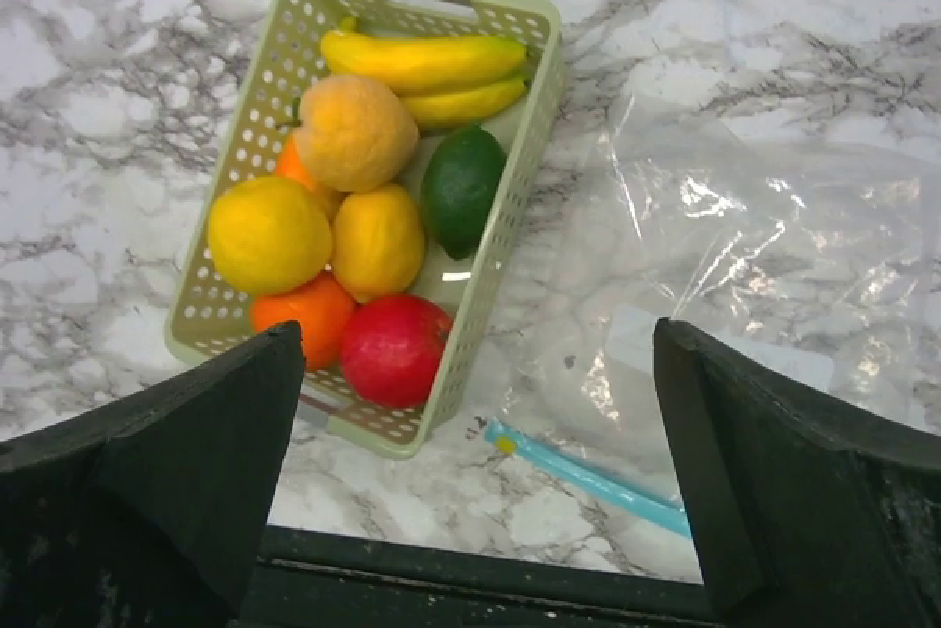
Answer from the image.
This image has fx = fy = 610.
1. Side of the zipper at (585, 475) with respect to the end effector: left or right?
That's right.
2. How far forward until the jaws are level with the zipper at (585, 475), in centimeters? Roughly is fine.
About 7 cm, forward only.
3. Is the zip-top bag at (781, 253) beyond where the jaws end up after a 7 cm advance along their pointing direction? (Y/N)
Y.
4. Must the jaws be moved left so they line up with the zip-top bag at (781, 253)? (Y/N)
N.
